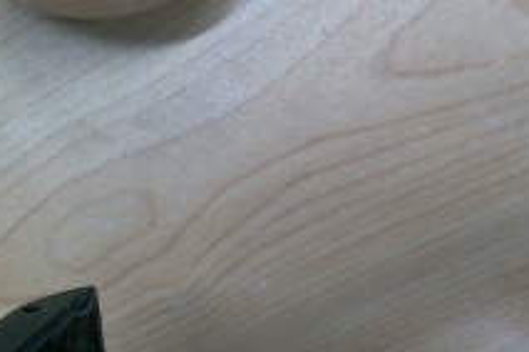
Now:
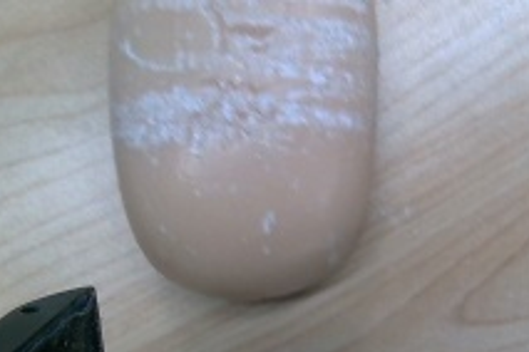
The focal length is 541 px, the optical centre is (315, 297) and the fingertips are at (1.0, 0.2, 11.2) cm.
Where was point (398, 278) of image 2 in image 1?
[304, 10]
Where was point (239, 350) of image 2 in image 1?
[111, 110]
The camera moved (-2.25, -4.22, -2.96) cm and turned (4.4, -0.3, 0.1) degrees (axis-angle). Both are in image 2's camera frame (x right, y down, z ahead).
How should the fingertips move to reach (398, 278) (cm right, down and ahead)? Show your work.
In image 1: (304, 10)
Lens distortion: small
With the camera's turn undone = (304, 10) rotated by (-4.4, 0.3, -0.1) degrees = (307, 61)
Shift in y = 61 − 278 = -217 px
Pixels from centre = 61 − 297 = -236 px
Depth = (focal length × move down − pixels from centre × move ahead) ÷ shift = (541 × (-4.22) − (-236) × (-2.96)) ÷ (-217) = (-2283.02 − 698.56) ÷ (-217) = -2981.58 ÷ (-217) = 13.7 cm
Right of the camera = (x − centre x) × depth ÷ focal length = (398 − 315) × 13.7 ÷ 541 = 2.1 cm
Down from the camera = (y − centre y) × depth ÷ focal length = (278 − 297) × 13.7 ÷ 541 = -0.5 cm
From the fingertips = (right, down, depth) − fingertips = (2.1, -0.5, 13.7) − (1.0, 0.2, 11.2) = (1.1, -0.7, 2.5) cm
Between the fingers? no
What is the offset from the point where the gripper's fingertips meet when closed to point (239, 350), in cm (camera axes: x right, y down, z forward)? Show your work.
In image 1: (111, 110)
Lens distortion: small
With the camera's turn undone = (111, 110) rotated by (-4.4, 0.3, -0.1) degrees = (119, 156)
Shift in y = 156 − 350 = -194 px
Pixels from centre = 156 − 297 = -141 px
Depth = (focal length × move down − pixels from centre × move ahead) ÷ shift = (541 × (-4.22) − (-141) × (-2.96)) ÷ (-194) = (-2283.02 − 417.36) ÷ (-194) = -2700.38 ÷ (-194) = 13.9 cm
Right of the camera = (x − centre x) × depth ÷ focal length = (239 − 315) × 13.9 ÷ 541 = -2.0 cm
Down from the camera = (y − centre y) × depth ÷ focal length = (350 − 297) × 13.9 ÷ 541 = 1.4 cm
From the fingertips = (right, down, depth) − fingertips = (-2.0, 1.4, 13.9) − (1.0, 0.2, 11.2) = (-3.0, 1.2, 2.7) cm
Between the fingers? no
